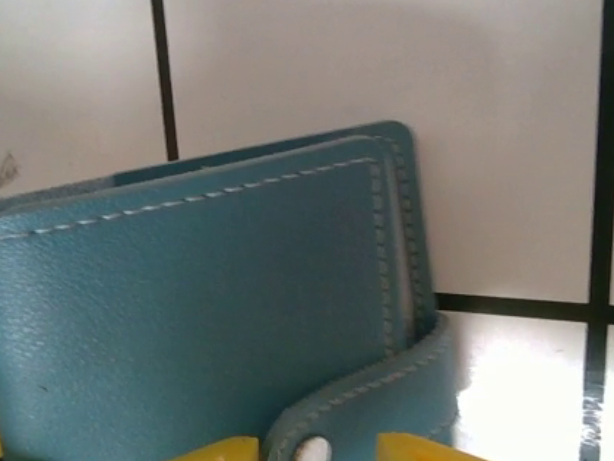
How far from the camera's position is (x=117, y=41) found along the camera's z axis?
5.89 inches

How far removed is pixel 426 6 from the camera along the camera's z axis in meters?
0.116

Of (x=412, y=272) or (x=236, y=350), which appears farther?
(x=412, y=272)

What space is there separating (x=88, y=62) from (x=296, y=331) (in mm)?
100

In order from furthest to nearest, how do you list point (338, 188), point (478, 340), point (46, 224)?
point (478, 340) > point (338, 188) > point (46, 224)

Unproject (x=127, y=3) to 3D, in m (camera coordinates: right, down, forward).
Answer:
(-0.045, -0.057, 0.146)

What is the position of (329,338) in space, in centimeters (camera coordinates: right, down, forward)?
(0.4, 2.0, 10.5)

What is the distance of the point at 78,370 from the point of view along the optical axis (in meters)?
0.087

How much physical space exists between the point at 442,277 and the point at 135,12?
99 mm

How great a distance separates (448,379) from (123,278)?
70 mm

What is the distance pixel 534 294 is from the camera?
0.117 m

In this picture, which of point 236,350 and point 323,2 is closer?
point 236,350

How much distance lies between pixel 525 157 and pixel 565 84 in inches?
0.59

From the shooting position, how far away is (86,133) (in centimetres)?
16.0

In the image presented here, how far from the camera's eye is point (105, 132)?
157 millimetres

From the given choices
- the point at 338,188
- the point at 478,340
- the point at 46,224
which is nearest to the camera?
the point at 46,224

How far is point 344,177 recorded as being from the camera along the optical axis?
0.104 m

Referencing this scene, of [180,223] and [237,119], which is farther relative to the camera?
[237,119]

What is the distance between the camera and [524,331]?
0.119 meters

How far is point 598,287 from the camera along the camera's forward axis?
0.367ft

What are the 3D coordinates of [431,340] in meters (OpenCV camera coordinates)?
(0.025, 0.022, 0.116)

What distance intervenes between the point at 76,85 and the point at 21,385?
0.319 feet
